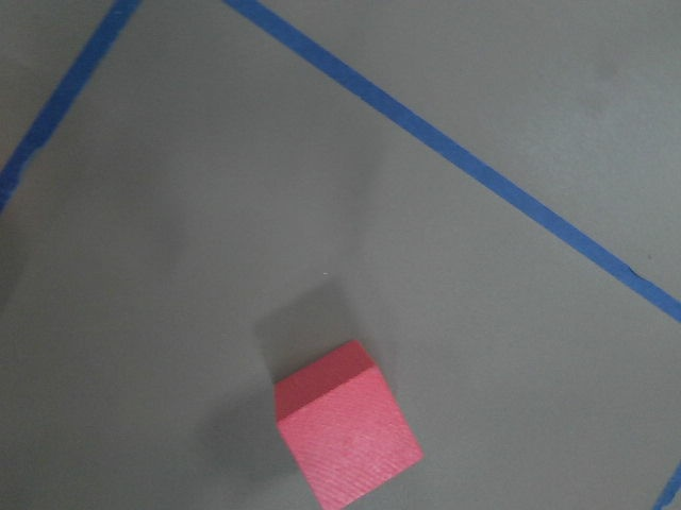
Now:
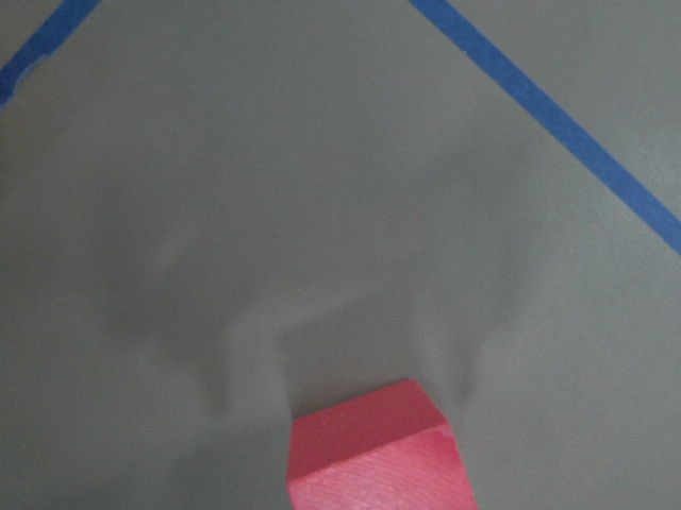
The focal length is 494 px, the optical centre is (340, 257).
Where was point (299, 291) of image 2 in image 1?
[263, 291]
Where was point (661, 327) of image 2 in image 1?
[525, 273]
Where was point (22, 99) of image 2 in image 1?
[27, 183]
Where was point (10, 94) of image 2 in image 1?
[16, 181]
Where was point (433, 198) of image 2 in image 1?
[350, 207]
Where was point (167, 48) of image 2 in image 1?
[132, 127]
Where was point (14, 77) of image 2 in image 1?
[17, 167]
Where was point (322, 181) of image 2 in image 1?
[267, 208]
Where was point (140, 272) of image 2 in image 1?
[143, 297]
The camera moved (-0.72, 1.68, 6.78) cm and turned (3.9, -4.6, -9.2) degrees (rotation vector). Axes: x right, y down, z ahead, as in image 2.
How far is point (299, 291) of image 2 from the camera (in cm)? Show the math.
Match in image 1: (263, 291)
Lens distortion: small
Without the rotation = (263, 291) rotated by (-3.9, 4.6, 9.2) degrees = (296, 315)
Disparity in y = 315 - 291 = 24 px
Pixels from centre = 315 - 257 = 58 px
Depth = (focal length * move down - pixels from centre * move ahead) / disparity = (494 * 1.68 - 58 * 6.78) / 24 = (829.92 - 393.24) / 24 = 436.68 / 24 = 18.2 cm
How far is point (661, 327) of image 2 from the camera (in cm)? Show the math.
Match in image 1: (525, 273)
Lens distortion: small
Without the rotation = (525, 273) rotated by (-3.9, 4.6, 9.2) degrees = (565, 342)
Disparity in x = 565 - 661 = -96 px
Pixels from centre = 565 - 340 = 225 px
Depth = (focal length * move right - pixels from centre * move ahead) / disparity = (494 * (-0.72) - 225 * 6.78) / (-96) = (-355.68 - 1525.5) / (-96) = -1881.18 / (-96) = 19.6 cm
